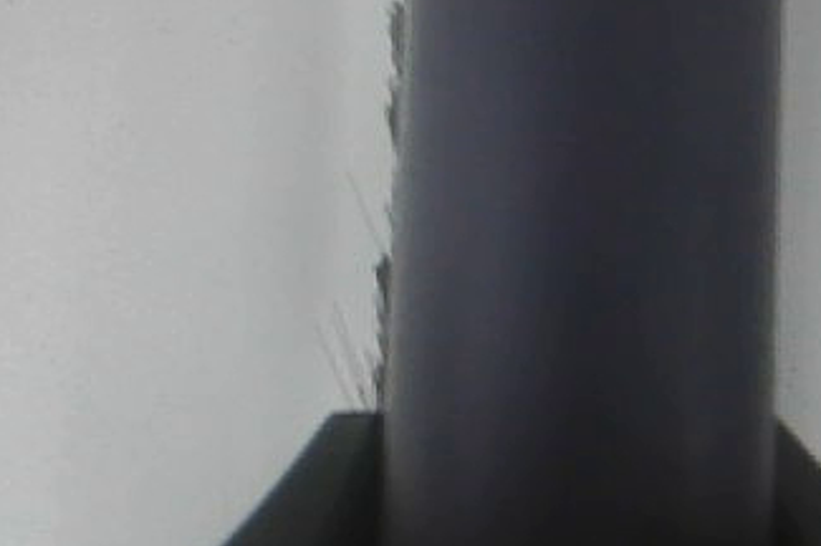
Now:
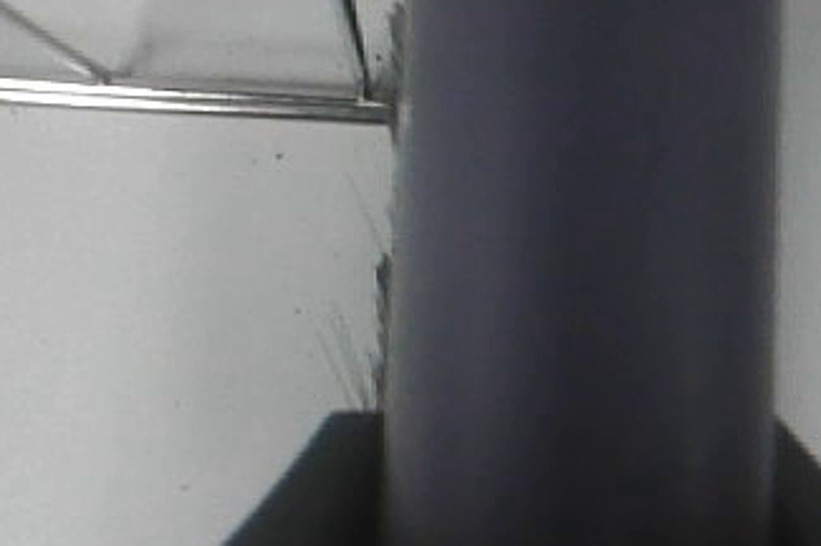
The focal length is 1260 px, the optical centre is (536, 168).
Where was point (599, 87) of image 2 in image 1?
moved
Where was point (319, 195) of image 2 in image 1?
out of view
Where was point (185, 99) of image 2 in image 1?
out of view
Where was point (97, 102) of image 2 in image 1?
out of view
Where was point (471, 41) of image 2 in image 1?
moved
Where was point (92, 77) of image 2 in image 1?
out of view
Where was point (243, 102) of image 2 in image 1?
out of view
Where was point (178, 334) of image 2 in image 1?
out of view
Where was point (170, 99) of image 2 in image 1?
out of view
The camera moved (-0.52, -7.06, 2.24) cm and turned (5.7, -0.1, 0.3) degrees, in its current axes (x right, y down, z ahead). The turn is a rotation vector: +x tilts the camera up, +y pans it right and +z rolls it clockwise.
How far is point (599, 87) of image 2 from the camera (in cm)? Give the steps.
Same point in image 1: it moved, so can't triangulate
Estimated depth ≈ 9.7 cm
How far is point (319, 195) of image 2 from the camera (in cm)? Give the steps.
Same point in image 1: out of view, so can't triangulate
Estimated depth ≈ 20.4 cm
